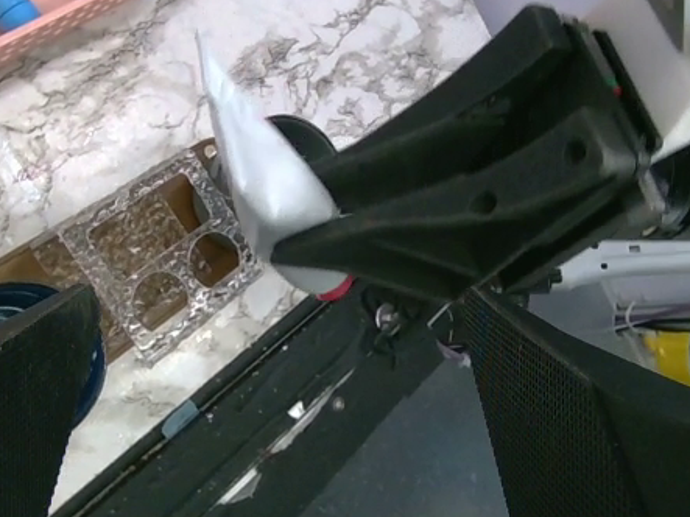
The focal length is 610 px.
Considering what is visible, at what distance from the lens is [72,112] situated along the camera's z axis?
1.464 feet

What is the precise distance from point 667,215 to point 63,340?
21.9cm

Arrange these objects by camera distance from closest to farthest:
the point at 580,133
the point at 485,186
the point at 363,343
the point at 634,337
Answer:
the point at 580,133
the point at 485,186
the point at 363,343
the point at 634,337

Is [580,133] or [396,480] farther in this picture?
[396,480]

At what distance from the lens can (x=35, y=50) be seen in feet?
1.423

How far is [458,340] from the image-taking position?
67.2cm

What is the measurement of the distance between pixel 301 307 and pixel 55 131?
10.04 inches

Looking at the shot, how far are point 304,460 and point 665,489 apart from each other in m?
0.497

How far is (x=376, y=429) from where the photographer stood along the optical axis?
0.590m

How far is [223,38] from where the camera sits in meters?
0.536

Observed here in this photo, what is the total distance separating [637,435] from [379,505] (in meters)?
0.548

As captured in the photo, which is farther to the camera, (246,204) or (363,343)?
(363,343)

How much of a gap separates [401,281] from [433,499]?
44.4 cm

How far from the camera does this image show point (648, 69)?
193mm

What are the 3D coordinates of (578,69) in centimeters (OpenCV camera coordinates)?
(7.6, -6.2, 20.1)

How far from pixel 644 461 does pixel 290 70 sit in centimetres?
55.1

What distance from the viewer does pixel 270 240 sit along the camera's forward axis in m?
0.224

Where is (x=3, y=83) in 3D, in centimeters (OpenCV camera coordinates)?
(-24.7, -12.6, 41.8)

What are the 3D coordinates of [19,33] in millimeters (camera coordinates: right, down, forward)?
(-199, -137, 351)

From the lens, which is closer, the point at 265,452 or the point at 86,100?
the point at 86,100

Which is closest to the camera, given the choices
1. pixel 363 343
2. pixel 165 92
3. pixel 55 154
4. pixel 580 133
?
pixel 580 133

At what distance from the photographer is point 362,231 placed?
0.716 feet

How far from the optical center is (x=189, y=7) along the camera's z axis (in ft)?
1.697
